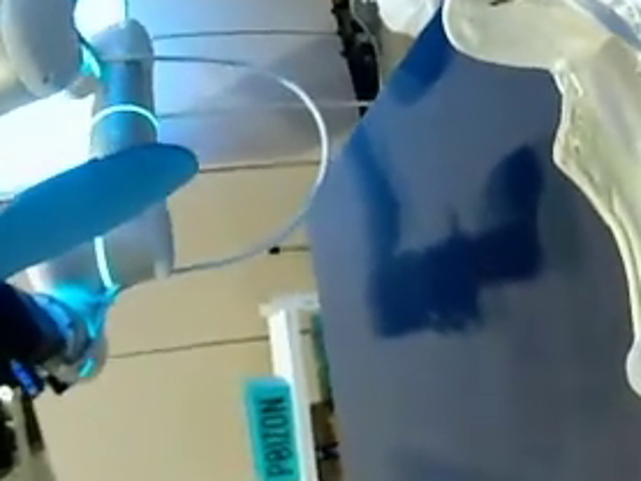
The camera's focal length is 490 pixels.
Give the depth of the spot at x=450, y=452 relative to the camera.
Approximately 0.535m
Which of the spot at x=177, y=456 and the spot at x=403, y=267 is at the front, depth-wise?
The spot at x=403, y=267
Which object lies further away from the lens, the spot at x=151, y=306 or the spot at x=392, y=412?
The spot at x=151, y=306
